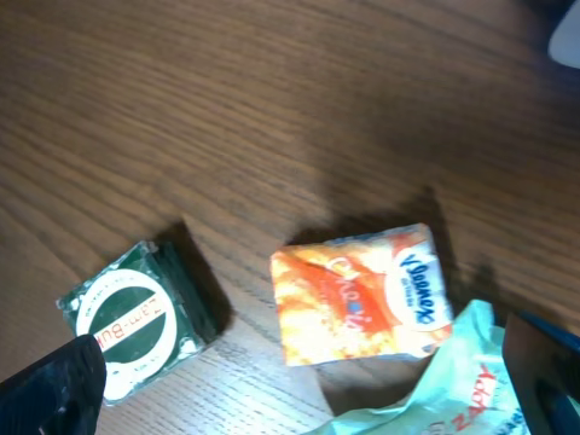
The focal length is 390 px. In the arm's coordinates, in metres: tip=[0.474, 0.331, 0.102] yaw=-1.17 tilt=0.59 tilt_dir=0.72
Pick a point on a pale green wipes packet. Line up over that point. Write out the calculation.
Pale green wipes packet: pixel (462, 400)
Spot straight below the gripper: (327, 319)
Offset right in the image: about 0.054 m
Offset up in the image: about -0.033 m
Image right, in the arm's axes = (cos(yaw), sin(yaw)) = (cos(-1.17), sin(-1.17)) = (0.390, -0.921)
Image up, in the arm's axes = (-sin(yaw), cos(yaw)) = (0.921, 0.390)
Move = offset right * image right + offset up * image up = 0.054 * (0.390, -0.921) + (-0.033) * (0.921, 0.390) = (-0.009, -0.063) m
New position = tip + move = (0.474, 0.331) + (-0.009, -0.063) = (0.465, 0.268) m
Distance to move = sqrt((-0.009)^2 + (-0.063)^2) = 0.064 m
Lined up before moving (within 0.02 m)? 0.064 >= 0.02, so no
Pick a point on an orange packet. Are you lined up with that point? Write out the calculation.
Orange packet: pixel (363, 306)
Spot straight below the gripper: (327, 319)
Offset right in the image: about 0.014 m
Offset up in the image: about 0.006 m
Image right, in the arm's axes = (cos(yaw), sin(yaw)) = (cos(-1.17), sin(-1.17)) = (0.390, -0.921)
Image up, in the arm's axes = (-sin(yaw), cos(yaw)) = (0.921, 0.390)
Move = offset right * image right + offset up * image up = 0.014 * (0.390, -0.921) + 0.006 * (0.921, 0.390) = (0.011, -0.011) m
New position = tip + move = (0.474, 0.331) + (0.011, -0.011) = (0.485, 0.320) m
Distance to move = sqrt(0.011^2 + (-0.011)^2) = 0.016 m
Lined up (within 0.02 m)? 0.016 < 0.02, so yes
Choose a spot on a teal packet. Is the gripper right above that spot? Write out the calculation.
Teal packet: pixel (138, 307)
Spot straight below the gripper: (327, 319)
Offset right in the image: about -0.095 m
Offset up in the image: about 0.001 m
Image right, in the arm's axes = (cos(yaw), sin(yaw)) = (cos(-1.17), sin(-1.17)) = (0.390, -0.921)
Image up, in the arm's axes = (-sin(yaw), cos(yaw)) = (0.921, 0.390)
Move = offset right * image right + offset up * image up = -0.095 * (0.390, -0.921) + 0.001 * (0.921, 0.390) = (-0.036, 0.088) m
New position = tip + move = (0.474, 0.331) + (-0.036, 0.088) = (0.438, 0.419) m
Distance to move = sqrt((-0.036)^2 + 0.088^2) = 0.095 m
Lined up (within 0.02 m)? 0.095 >= 0.02, so no
